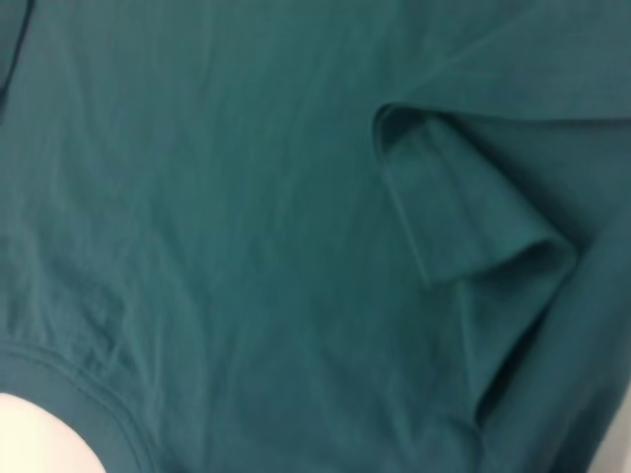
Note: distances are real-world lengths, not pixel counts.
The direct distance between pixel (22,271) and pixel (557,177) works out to 0.290 meters.
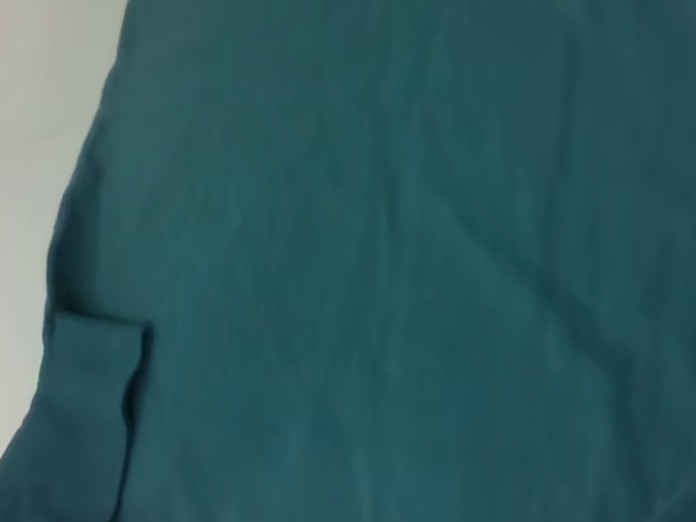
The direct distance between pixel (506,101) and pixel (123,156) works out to 0.284 meters.
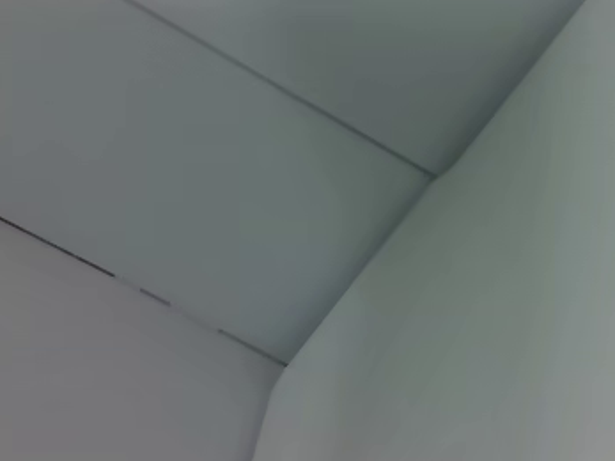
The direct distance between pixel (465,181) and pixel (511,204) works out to 0.171 meters.
